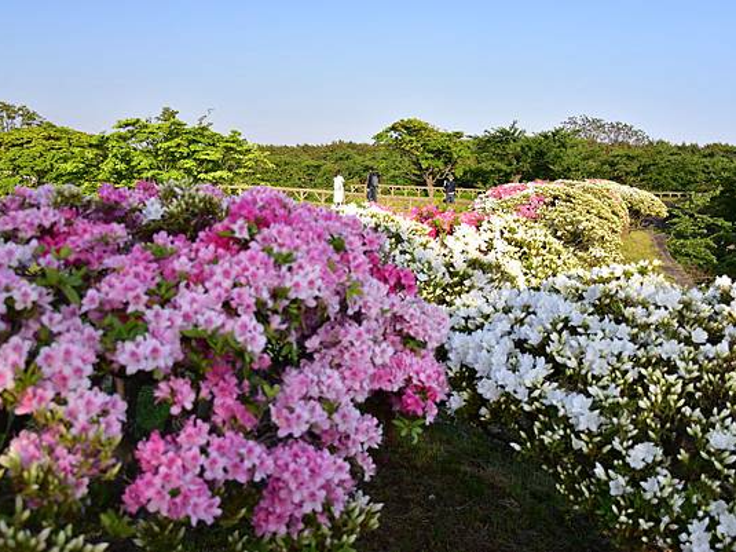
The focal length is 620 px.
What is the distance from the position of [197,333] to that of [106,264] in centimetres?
51

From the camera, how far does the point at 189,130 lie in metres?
28.8

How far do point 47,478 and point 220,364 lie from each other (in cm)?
62

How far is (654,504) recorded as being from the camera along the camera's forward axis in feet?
8.73

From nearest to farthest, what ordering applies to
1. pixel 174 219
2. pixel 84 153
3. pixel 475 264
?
pixel 174 219 → pixel 475 264 → pixel 84 153

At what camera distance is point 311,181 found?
52.7 metres

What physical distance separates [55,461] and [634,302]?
3298 millimetres

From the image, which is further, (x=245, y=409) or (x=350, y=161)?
(x=350, y=161)

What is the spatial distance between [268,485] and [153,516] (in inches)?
15.8

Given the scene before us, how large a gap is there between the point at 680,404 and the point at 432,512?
1.73 meters

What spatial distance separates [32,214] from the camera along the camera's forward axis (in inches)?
96.9

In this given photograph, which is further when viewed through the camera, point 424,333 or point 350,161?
point 350,161

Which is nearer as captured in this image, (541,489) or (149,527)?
(149,527)

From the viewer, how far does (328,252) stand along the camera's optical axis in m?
2.58

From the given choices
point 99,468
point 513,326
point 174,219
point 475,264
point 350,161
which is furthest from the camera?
point 350,161

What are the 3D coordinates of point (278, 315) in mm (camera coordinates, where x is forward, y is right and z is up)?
(2231, -323, -144)

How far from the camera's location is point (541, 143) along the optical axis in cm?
3707

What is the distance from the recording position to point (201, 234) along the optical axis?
2.52 metres

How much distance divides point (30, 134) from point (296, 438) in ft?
109

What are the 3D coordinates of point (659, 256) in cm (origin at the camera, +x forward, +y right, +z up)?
(1815, 850, 56)

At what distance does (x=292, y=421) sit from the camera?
2.19 metres

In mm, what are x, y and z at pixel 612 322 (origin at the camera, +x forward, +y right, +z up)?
(3561, 1401, -268)

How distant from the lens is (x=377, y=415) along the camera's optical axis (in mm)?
2967
